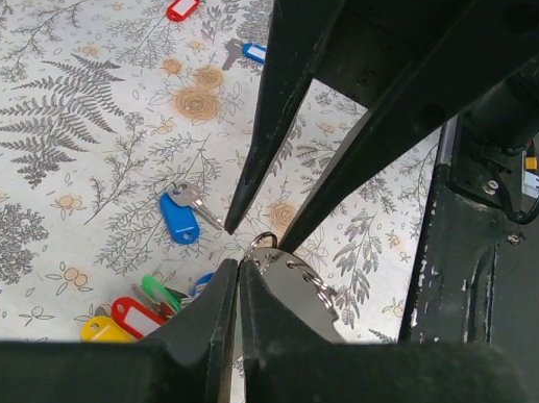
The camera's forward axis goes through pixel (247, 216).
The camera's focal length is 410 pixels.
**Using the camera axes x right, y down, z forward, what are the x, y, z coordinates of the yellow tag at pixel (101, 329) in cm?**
(-9.1, 7.2, 25.4)

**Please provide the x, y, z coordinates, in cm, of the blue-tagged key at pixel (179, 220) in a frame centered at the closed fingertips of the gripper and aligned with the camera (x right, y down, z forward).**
(-4.7, -1.5, 16.1)

